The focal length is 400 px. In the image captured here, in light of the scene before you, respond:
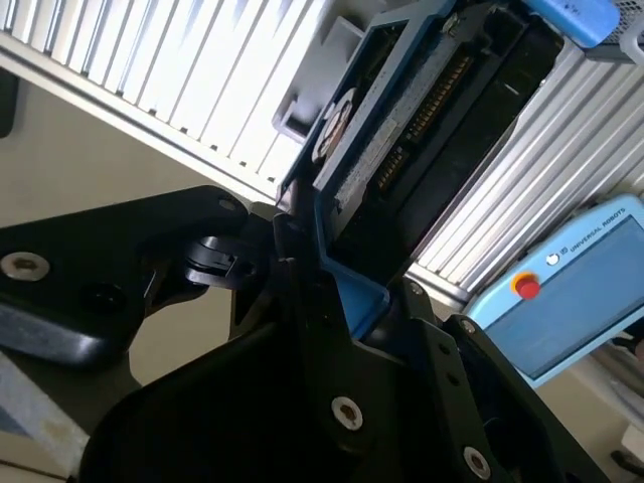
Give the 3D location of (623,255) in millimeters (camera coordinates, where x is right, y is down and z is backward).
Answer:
(414, 14, -541)

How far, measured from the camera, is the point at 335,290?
0.303 ft

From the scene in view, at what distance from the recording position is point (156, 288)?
3.59 inches

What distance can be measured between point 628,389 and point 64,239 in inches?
44.27

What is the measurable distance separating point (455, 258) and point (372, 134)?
488mm

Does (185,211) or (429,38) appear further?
(429,38)

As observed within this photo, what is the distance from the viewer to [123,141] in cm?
127.6

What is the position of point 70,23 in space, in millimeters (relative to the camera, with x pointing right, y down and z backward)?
(-272, -239, -425)

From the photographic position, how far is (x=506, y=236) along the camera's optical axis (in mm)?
565

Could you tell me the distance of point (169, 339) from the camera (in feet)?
4.543

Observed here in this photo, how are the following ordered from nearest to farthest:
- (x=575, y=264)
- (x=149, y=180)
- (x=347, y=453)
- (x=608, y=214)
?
(x=347, y=453) → (x=608, y=214) → (x=575, y=264) → (x=149, y=180)

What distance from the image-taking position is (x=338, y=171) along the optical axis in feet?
0.456

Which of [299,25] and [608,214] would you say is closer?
[299,25]

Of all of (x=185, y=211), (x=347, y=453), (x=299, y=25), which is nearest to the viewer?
(x=347, y=453)

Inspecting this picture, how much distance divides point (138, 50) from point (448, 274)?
19.52 inches

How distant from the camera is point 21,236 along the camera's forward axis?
0.068 meters

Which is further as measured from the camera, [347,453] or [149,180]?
[149,180]

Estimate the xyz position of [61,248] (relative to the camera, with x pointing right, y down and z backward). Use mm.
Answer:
(-46, 1, -70)

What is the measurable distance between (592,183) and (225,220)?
0.584 meters

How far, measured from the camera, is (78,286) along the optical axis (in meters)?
0.065

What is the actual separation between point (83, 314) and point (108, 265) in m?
0.013

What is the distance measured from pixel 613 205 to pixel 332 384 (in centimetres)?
57.9

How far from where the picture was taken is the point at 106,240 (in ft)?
0.249
